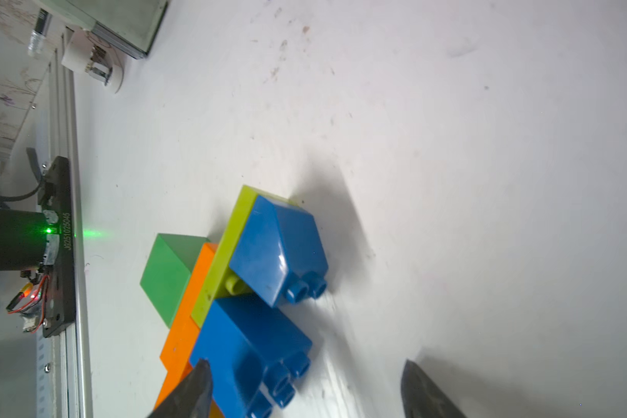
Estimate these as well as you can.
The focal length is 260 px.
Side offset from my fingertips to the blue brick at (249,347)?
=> Roughly 2.0 cm to the left.
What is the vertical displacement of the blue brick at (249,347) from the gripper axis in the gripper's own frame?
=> About 0.6 cm up.
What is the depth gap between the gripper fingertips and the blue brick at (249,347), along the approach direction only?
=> Approx. 0.7 cm.
